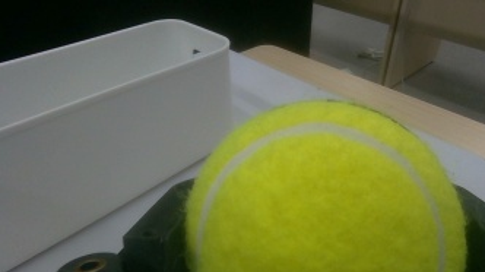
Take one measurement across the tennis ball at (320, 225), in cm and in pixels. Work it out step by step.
Actual size ≈ 6.1 cm
Edges: (187, 225), (463, 225)
Apparent size = 463 - 187 = 276 px
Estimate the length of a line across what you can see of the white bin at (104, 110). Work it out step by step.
Actual size ≈ 12.7 cm
Edges: (41, 53), (124, 202)
Apparent size = sqrt((124 - 41)^2 + (202 - 53)^2) = 171 px
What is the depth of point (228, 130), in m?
0.29
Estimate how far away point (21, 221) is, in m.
0.20
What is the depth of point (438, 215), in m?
0.06
